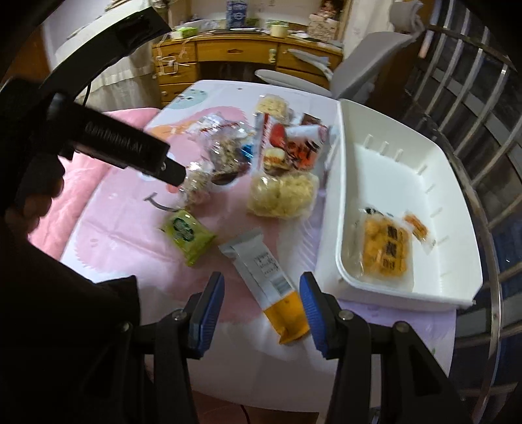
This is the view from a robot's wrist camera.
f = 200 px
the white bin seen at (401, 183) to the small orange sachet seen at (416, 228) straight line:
11.3 centimeters
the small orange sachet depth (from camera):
25.0 centimeters
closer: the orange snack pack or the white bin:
the orange snack pack
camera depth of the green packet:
22.1 centimeters
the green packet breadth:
4.1 centimeters
